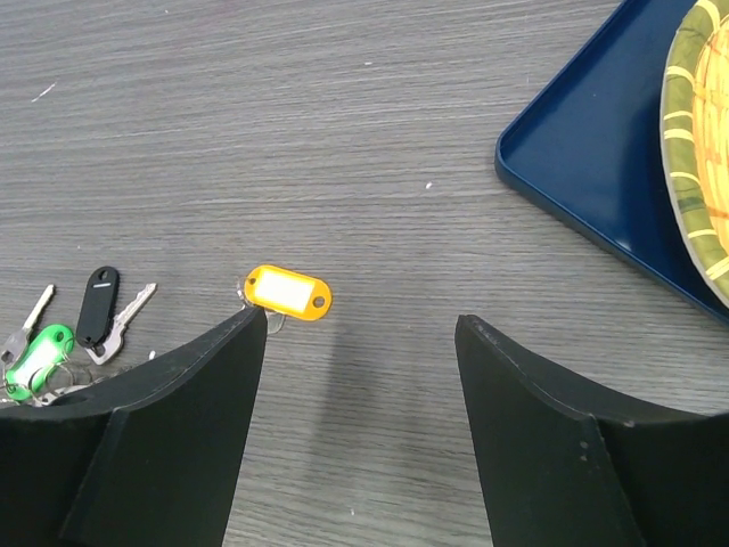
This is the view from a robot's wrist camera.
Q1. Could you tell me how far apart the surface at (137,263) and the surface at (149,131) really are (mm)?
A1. About 93mm.

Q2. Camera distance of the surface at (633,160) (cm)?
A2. About 19.9cm.

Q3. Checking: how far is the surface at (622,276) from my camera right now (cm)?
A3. About 19.0cm.

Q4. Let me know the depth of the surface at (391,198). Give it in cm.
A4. About 23.0cm.

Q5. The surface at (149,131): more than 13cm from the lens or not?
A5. Yes.

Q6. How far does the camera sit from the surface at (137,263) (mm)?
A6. About 260mm.

